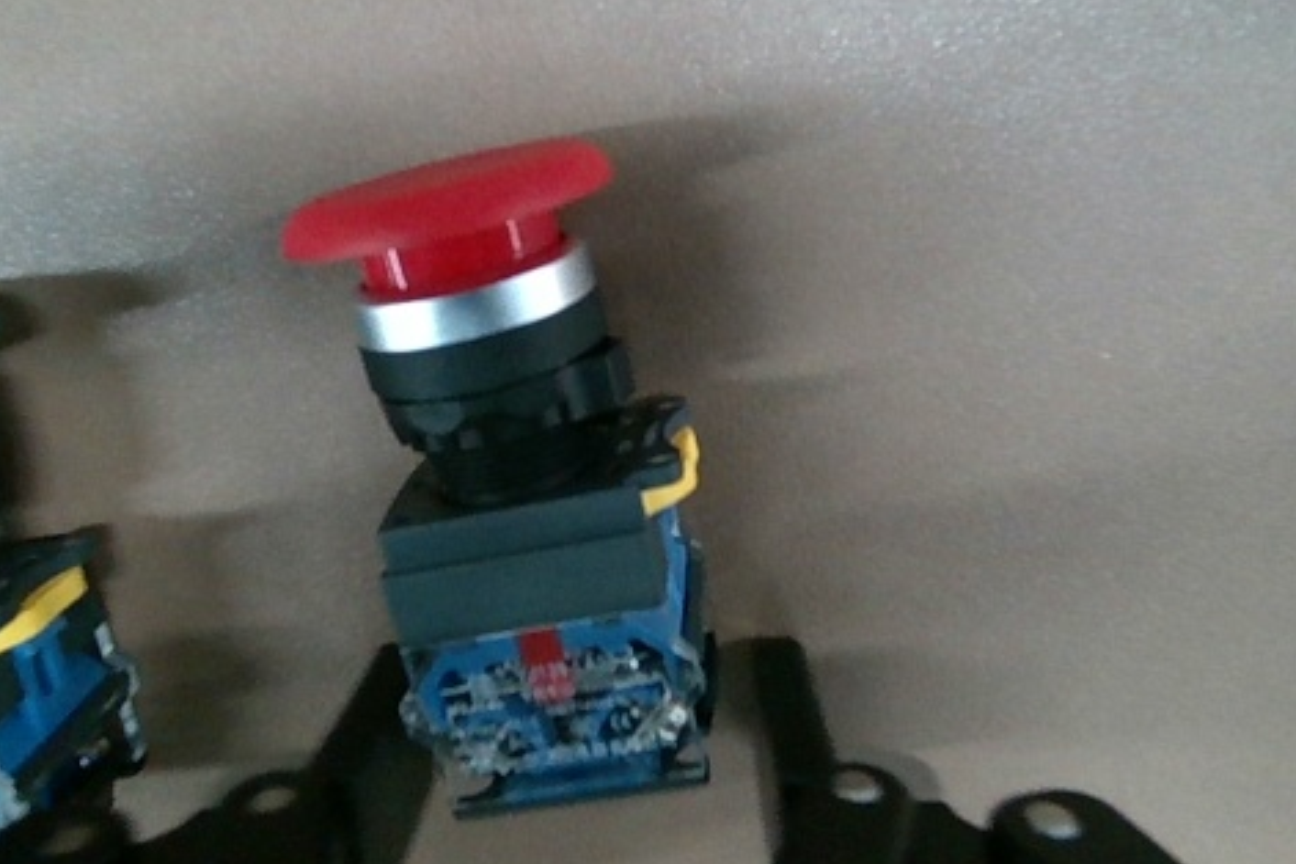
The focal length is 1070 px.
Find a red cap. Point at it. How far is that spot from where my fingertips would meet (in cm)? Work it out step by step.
Where the fingertips would meet: pixel (588, 695), depth ≈ 16.4 cm
Red cap: pixel (466, 221), depth ≈ 11.7 cm
Ahead = object depth − fingertip depth = 11.7 − 16.4 = -4.7 cm
Right of the fingertips ≈ -1.0 cm
Down from the fingertips ≈ -6.9 cm
Distance = √(ahead² + right² + down²) = √((-4.7)² + (-1.0)² + (-6.9)²) = 8.4 cm
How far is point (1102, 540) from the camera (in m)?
0.15
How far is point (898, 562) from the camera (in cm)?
14.9
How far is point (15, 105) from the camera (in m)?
0.14
